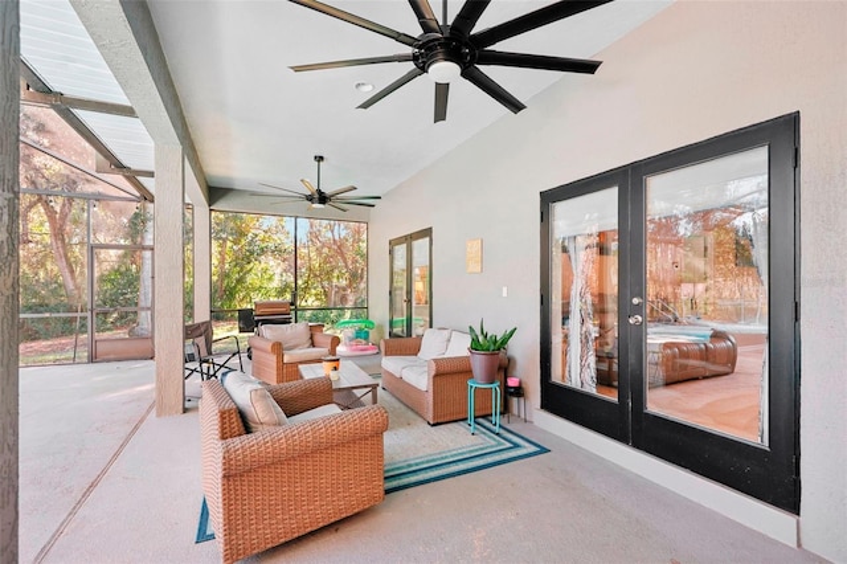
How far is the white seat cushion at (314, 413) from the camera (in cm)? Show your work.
Endpoints: (288, 421), (339, 406)
Actual size: about 36.5 cm
Size in pixels = sqrt((339 - 288)^2 + (421 - 406)^2) = 53 px
Focal length: about 370 px
Distance from the camera = focal length * actual size / size in pixels = 370 * 36.5 / 53 = 254.8 cm
